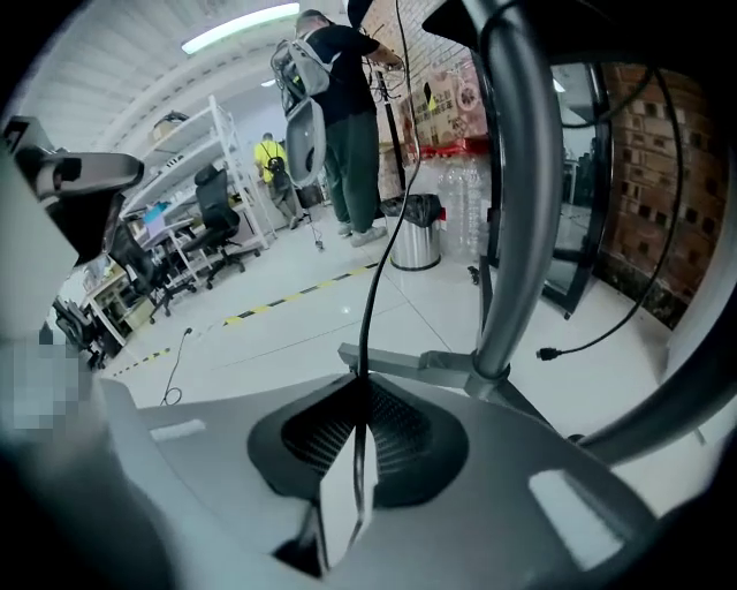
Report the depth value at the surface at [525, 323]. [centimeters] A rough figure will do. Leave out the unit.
15

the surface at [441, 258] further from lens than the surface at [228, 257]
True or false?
False

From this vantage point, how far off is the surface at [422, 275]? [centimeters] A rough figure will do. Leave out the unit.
68

